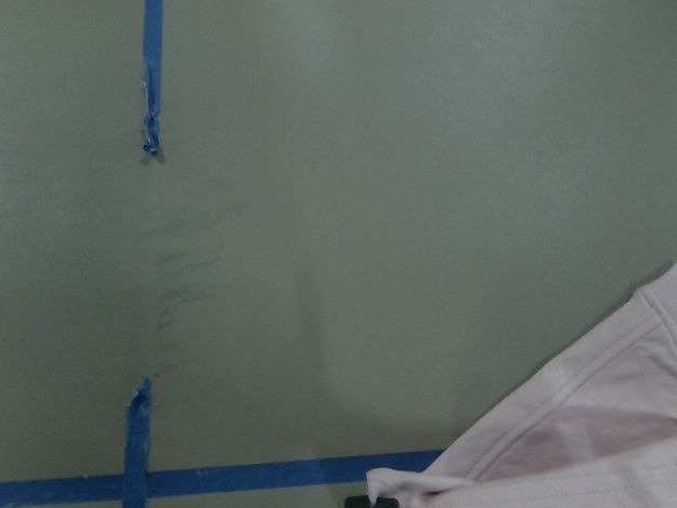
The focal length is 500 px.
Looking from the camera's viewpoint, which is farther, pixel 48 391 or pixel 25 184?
pixel 25 184

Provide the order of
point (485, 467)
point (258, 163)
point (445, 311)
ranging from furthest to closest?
point (258, 163) > point (445, 311) > point (485, 467)

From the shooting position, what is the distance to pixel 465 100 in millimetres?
251

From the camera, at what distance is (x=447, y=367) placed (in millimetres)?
216

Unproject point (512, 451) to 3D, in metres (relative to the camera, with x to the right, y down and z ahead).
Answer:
(0.071, 0.081, 0.204)

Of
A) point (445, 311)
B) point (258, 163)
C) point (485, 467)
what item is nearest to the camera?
point (485, 467)

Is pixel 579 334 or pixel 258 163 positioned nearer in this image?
pixel 579 334

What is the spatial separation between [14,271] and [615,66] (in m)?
0.31

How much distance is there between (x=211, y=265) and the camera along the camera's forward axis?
229mm

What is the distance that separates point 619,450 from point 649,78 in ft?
0.60

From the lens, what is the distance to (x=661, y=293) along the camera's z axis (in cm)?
22.4

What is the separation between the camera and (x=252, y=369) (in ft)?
0.71

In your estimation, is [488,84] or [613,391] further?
[488,84]

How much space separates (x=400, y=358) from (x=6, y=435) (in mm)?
170

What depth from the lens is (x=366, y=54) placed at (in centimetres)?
26.1

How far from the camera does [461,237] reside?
0.23 m

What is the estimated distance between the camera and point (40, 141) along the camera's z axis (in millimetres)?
247

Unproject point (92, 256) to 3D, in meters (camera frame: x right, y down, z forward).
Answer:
(-0.114, 0.001, 0.230)

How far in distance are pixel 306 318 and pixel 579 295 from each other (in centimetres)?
12.4

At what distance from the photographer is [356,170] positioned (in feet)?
0.80

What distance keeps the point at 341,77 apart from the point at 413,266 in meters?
0.11

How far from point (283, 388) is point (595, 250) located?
155 mm

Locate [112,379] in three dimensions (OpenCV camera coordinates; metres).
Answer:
(-0.098, 0.054, 0.215)
